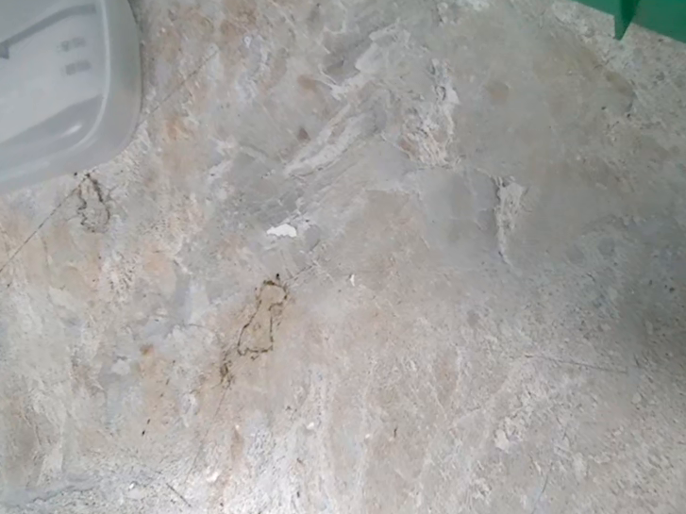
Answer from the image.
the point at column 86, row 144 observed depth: 10.0 inches
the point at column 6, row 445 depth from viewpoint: 10.6 inches
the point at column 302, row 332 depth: 8.7 inches
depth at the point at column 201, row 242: 9.5 inches
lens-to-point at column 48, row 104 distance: 10.2 inches
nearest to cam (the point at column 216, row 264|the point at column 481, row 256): The point at column 481, row 256
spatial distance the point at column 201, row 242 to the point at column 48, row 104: 3.1 inches
